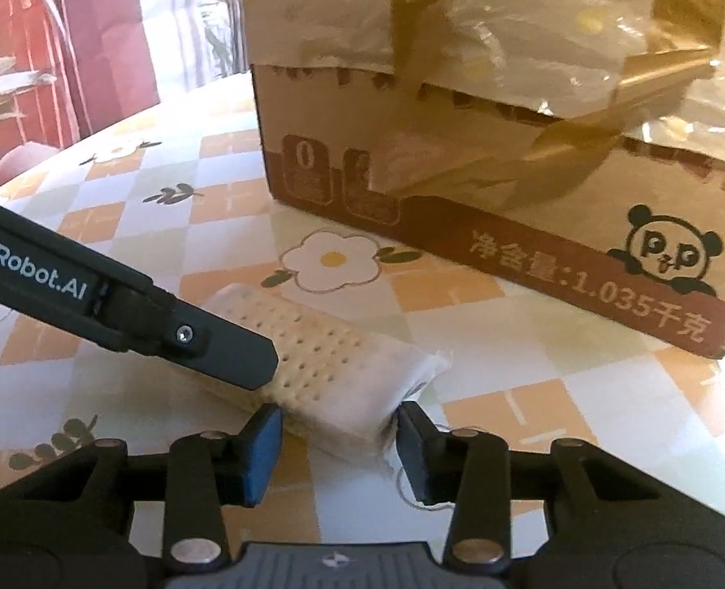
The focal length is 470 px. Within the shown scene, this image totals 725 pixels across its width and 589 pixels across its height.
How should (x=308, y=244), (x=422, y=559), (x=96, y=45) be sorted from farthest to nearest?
1. (x=96, y=45)
2. (x=308, y=244)
3. (x=422, y=559)

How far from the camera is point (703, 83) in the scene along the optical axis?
5.09 inches

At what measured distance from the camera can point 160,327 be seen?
0.360 feet

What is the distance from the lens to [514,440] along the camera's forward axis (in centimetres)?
17.2

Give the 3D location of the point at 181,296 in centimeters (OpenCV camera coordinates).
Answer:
(-9.6, 0.1, 24.4)

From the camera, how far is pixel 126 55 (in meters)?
0.500

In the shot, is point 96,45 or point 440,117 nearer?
point 440,117

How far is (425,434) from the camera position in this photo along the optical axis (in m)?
0.105

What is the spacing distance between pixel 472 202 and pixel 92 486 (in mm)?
203

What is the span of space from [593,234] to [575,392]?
0.070 m

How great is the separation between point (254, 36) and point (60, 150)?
38.7 centimetres

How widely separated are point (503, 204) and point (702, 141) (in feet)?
0.326

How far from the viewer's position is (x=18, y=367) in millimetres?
204

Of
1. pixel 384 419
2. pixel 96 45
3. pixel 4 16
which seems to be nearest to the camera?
pixel 384 419

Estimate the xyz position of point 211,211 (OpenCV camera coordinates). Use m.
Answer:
(-0.102, -0.057, 0.311)

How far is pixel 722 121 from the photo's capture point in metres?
0.133

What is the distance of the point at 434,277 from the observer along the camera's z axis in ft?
0.813

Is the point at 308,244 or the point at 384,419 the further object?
the point at 308,244

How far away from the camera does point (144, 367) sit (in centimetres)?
20.5

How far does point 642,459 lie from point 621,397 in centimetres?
3.2

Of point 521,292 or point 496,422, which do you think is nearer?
point 496,422

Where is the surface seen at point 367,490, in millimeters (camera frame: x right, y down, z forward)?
(2, 69, 160)

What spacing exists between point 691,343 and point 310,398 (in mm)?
183
